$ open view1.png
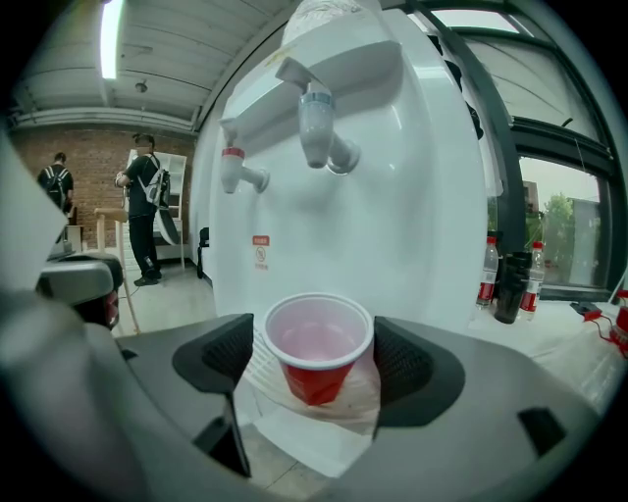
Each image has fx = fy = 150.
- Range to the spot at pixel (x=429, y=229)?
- 8.5 cm.
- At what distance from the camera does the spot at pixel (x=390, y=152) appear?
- 9.4 cm.
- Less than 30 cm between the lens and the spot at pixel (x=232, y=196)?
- Yes.
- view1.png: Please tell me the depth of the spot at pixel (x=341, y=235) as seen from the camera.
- 12.3 cm.
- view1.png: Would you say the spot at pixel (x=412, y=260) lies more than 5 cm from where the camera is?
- Yes.
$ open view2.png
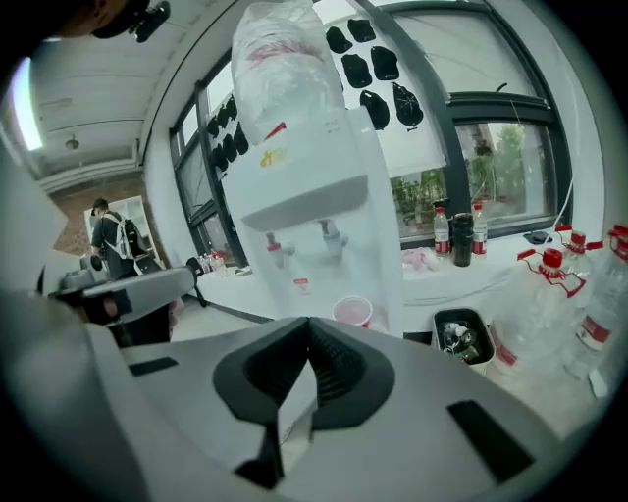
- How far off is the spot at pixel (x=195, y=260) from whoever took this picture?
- 154.4 cm.
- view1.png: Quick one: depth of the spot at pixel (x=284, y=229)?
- 16.0 cm.
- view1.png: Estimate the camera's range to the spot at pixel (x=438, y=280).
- 8.3 cm.
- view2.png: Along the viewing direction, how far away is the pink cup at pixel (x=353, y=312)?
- 29.2 cm.
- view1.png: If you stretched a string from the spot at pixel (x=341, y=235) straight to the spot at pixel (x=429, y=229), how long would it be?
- 6.6 cm.
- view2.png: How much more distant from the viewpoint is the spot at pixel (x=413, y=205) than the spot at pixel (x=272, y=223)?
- 44.1 cm.
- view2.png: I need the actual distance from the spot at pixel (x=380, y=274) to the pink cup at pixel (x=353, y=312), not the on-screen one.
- 10.7 cm.
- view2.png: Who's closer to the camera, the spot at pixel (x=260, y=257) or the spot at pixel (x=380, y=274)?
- The spot at pixel (x=380, y=274).
